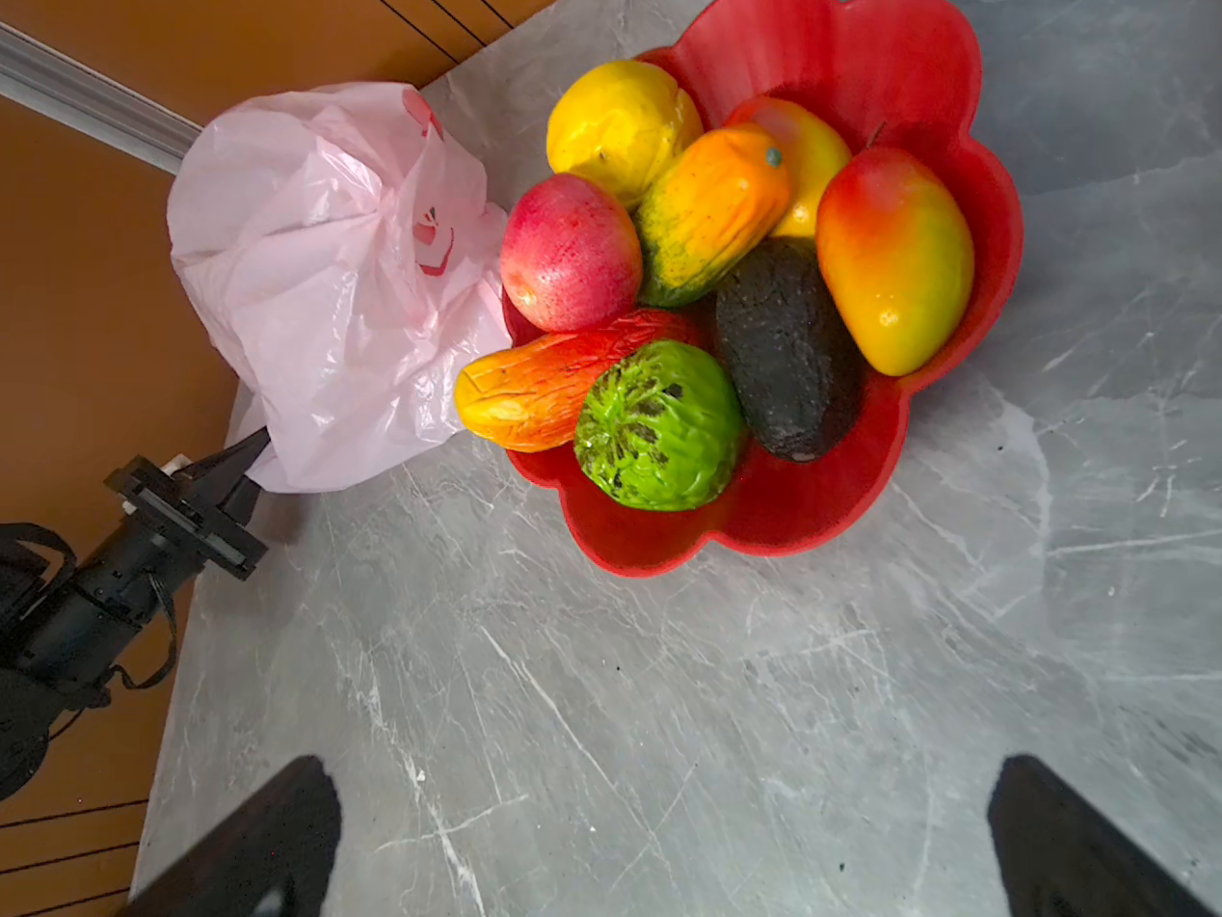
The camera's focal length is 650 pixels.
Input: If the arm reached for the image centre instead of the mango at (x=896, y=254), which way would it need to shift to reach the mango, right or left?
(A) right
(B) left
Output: A
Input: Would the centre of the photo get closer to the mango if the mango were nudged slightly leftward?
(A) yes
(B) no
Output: A
